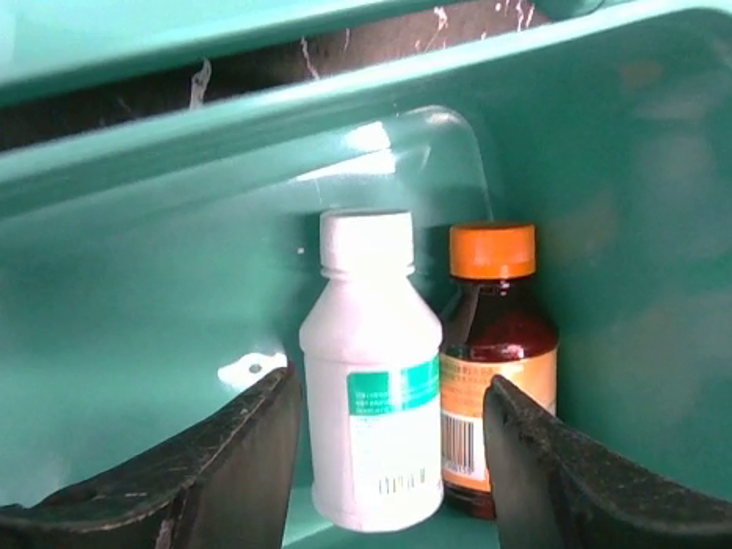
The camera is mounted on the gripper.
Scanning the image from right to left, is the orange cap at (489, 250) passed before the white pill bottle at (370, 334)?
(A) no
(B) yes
(B) yes
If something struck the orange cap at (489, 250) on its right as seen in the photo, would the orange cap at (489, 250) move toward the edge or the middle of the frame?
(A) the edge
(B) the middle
(B) the middle
